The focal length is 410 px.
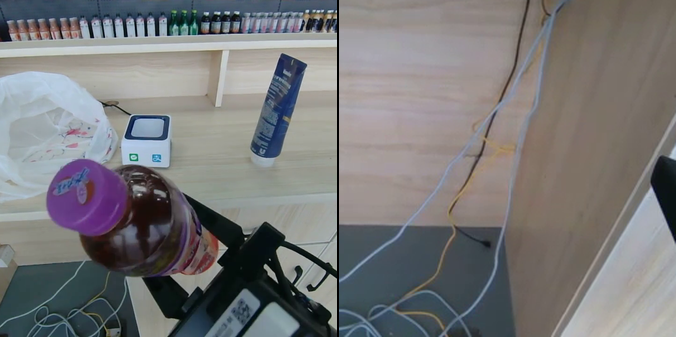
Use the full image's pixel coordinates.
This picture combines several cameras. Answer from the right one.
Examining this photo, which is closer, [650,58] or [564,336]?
[650,58]

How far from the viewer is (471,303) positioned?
3.497 feet

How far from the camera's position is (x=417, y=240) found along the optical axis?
116.3 centimetres

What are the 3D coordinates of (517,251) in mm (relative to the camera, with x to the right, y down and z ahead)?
(23, 209, 1053)

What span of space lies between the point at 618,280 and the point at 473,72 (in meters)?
0.505

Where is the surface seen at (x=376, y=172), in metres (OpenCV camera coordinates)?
(-0.332, 0.012, 1.049)

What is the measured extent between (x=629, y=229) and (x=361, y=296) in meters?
0.770

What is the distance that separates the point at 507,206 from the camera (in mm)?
1167

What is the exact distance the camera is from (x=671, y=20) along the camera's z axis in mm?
452

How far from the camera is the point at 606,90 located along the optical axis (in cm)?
59.4

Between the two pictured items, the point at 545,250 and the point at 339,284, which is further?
the point at 339,284

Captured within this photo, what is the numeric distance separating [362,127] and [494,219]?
46.2 centimetres

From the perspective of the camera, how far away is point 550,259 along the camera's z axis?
79.6 centimetres

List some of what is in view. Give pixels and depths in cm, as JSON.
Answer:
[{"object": "dark floor", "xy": [484, 311], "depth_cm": 106.3}]

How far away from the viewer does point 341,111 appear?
36.12 inches

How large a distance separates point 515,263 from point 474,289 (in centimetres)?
13.5

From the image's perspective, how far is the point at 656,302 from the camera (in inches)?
25.19

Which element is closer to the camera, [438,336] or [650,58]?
[650,58]
